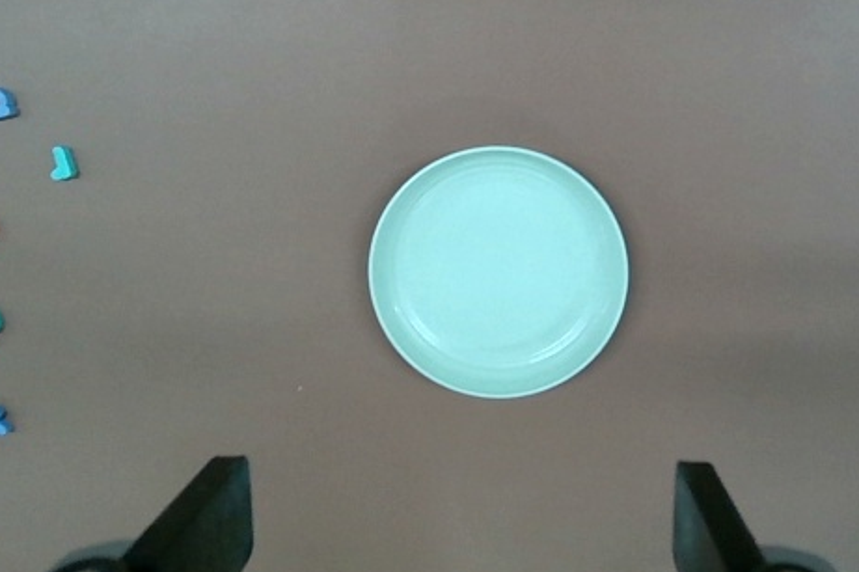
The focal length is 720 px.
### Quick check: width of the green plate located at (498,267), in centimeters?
19.7 centimeters

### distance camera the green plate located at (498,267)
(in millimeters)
569 millimeters

